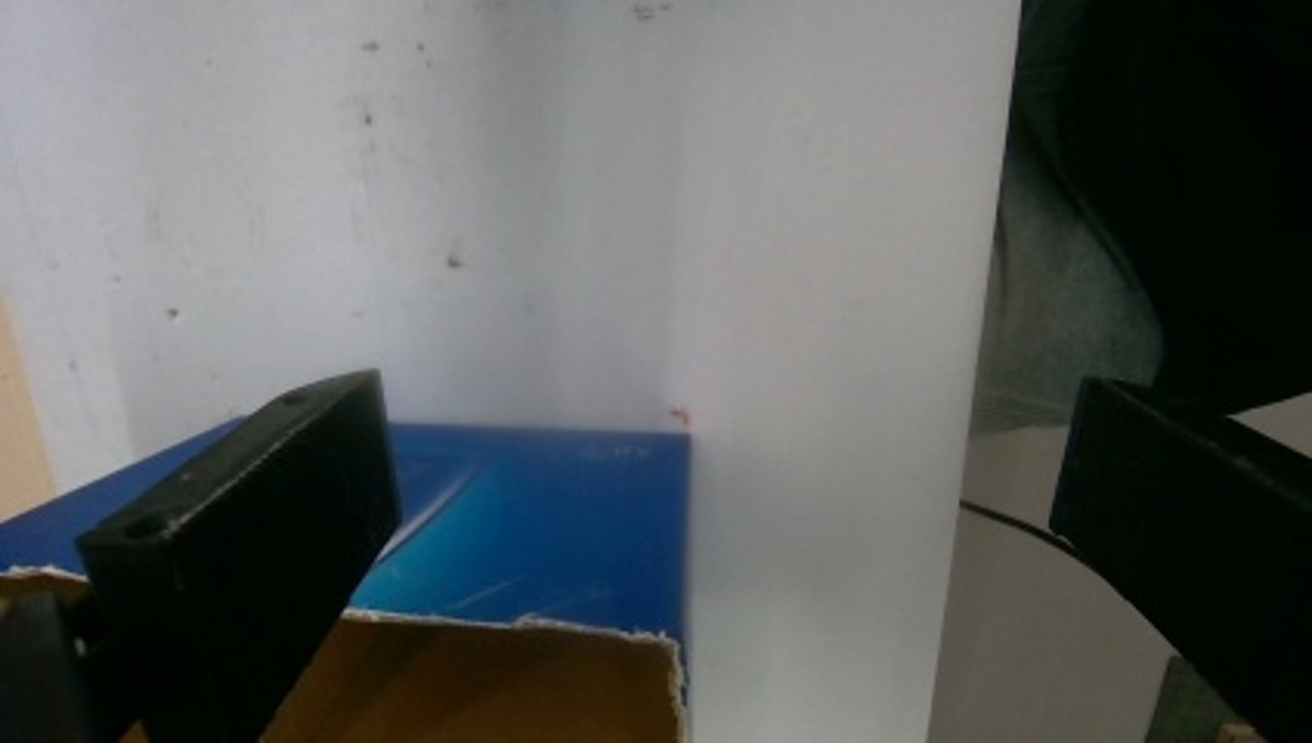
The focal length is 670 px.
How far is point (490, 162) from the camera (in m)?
0.318
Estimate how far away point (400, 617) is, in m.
0.197
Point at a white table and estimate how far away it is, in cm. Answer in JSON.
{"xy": [620, 233], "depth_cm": 32.4}
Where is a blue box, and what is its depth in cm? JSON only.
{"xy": [530, 543], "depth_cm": 23.9}
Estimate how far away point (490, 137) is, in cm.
31.5
